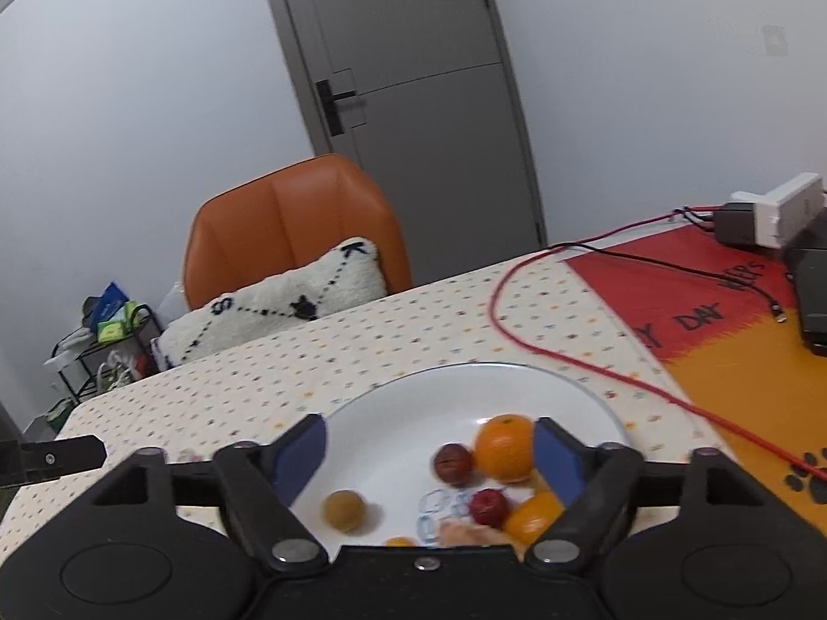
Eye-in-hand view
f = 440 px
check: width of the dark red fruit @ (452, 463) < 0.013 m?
No
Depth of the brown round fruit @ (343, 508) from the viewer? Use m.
0.238 m from the camera.
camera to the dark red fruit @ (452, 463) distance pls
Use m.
0.251 m from the camera.
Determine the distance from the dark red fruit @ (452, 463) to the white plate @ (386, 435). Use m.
~0.064 m
